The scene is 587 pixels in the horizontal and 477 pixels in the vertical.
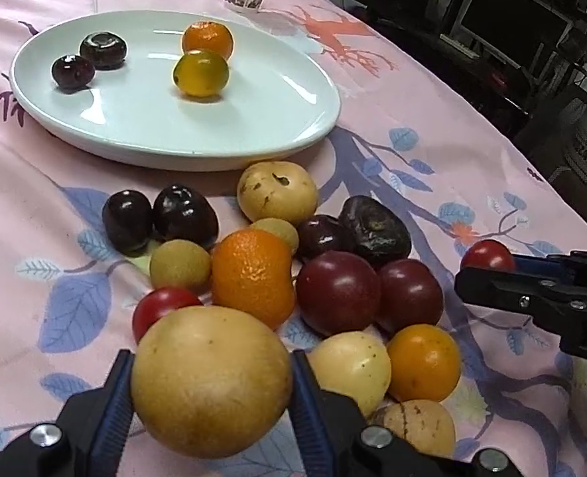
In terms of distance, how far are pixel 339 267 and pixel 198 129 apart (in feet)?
0.50

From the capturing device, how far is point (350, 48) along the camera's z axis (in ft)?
1.60

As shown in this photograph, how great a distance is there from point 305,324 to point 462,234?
165 millimetres

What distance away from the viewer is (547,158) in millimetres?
1117

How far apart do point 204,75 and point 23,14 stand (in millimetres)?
318

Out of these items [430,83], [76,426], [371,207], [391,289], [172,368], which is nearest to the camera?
[76,426]

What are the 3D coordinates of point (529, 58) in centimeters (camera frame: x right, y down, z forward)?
(90.4, -64.8, 121.3)

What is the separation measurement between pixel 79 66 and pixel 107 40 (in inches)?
2.18

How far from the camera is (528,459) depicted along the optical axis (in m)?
0.15

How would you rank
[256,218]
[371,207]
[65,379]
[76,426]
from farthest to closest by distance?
[371,207] → [256,218] → [65,379] → [76,426]

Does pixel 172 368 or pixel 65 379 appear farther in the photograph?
pixel 65 379

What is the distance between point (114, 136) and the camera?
0.791ft

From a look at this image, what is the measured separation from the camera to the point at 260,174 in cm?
22.1

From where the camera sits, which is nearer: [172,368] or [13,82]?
[172,368]

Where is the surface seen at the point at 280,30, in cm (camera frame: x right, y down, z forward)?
(-0.6, -26.7, 47.9)

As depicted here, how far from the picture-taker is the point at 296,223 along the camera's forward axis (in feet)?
0.73

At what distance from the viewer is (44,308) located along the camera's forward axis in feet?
0.50

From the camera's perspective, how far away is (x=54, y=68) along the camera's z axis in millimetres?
244

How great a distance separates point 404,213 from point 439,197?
52 millimetres

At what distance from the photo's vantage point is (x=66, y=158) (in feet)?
0.70

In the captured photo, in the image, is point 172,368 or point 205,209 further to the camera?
point 205,209

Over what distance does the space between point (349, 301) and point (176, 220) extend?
3.44 inches

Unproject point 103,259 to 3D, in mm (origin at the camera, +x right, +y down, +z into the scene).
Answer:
(-89, 10, 178)
